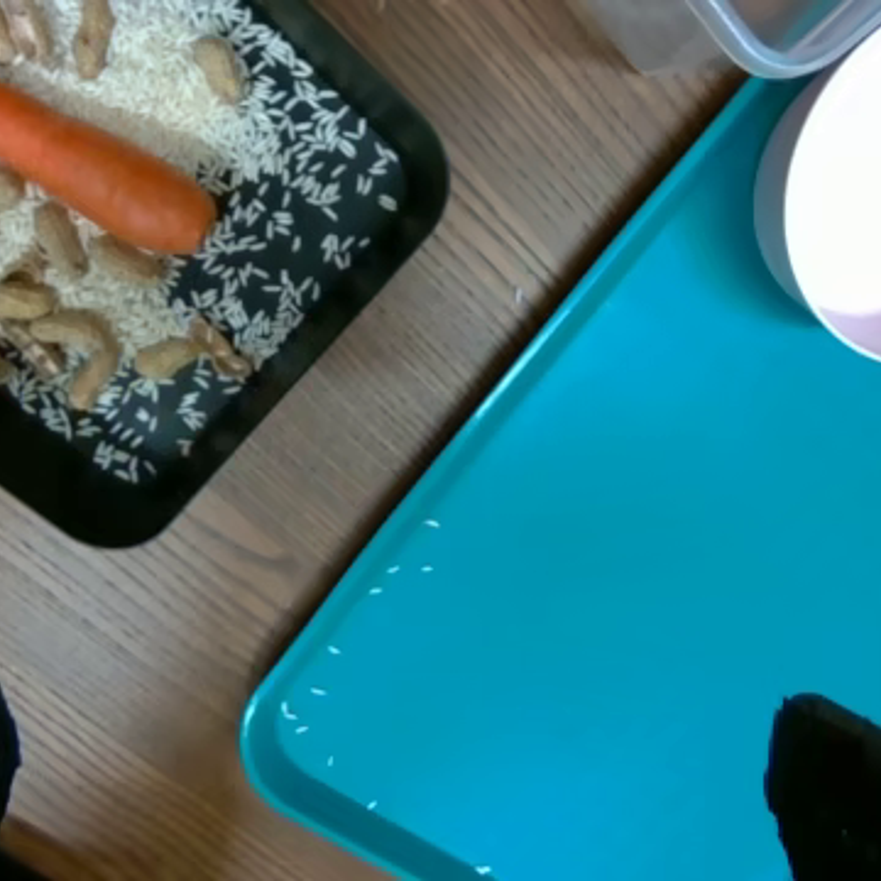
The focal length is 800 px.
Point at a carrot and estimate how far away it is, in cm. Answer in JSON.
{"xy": [128, 192], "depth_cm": 25.8}
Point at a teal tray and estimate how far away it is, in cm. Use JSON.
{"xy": [737, 517], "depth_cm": 33.9}
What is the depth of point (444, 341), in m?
0.311
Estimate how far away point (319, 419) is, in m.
0.317
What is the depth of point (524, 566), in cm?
33.9
